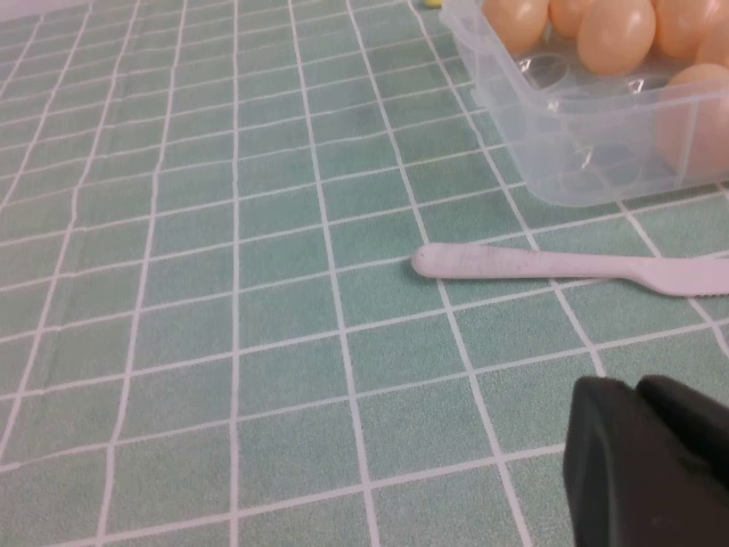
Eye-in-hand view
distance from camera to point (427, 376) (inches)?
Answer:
roughly 11.1 inches
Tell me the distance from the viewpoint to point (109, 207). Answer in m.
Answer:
roughly 0.424 meters
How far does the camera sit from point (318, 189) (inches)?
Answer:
roughly 15.7 inches
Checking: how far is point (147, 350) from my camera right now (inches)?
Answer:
roughly 12.7 inches
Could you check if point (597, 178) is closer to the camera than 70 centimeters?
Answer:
yes
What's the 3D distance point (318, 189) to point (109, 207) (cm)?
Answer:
roughly 13.1 centimeters
